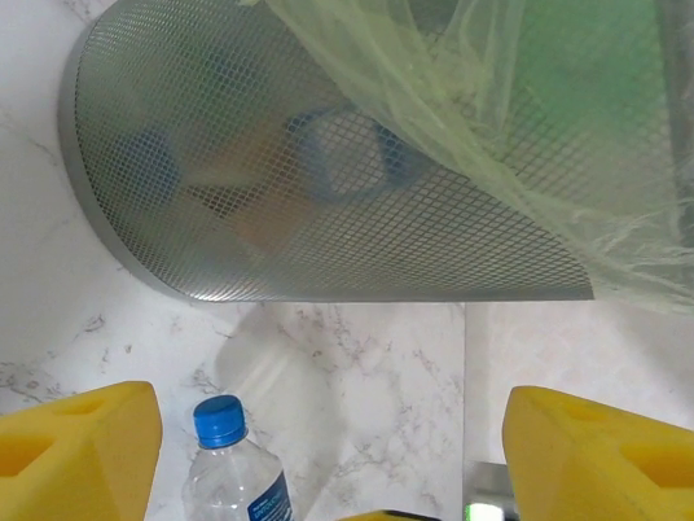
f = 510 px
Identify the one closer to the camera: the surface at (179, 26) or the surface at (598, 367).
A. the surface at (598, 367)
B. the surface at (179, 26)
Answer:
B
From where this photo was taken, how far away is the surface at (216, 274)?
A. 27.5 centimeters
B. 66.5 centimeters
C. 17.7 centimeters
D. 42.8 centimeters
Answer:
A
From where this photo was taken, how far away is the surface at (389, 99)?
A. 9.8 centimeters
B. 16.0 centimeters
Answer:
B
Which is the far one, the surface at (650, 434) or the surface at (592, 228)?
A. the surface at (650, 434)
B. the surface at (592, 228)
Answer:
B
